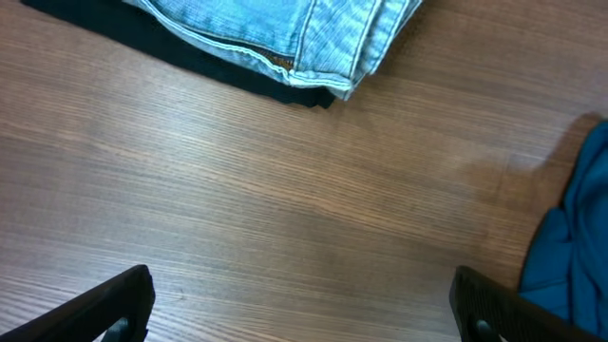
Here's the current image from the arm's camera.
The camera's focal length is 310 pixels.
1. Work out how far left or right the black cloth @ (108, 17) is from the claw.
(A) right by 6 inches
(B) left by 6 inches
(B)
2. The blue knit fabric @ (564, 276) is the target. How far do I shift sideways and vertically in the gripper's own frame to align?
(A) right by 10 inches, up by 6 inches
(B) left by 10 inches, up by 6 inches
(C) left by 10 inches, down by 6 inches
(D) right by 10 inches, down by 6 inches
(D)
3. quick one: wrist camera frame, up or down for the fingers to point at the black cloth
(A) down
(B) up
(B)
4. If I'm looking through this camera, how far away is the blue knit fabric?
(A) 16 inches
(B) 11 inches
(B)
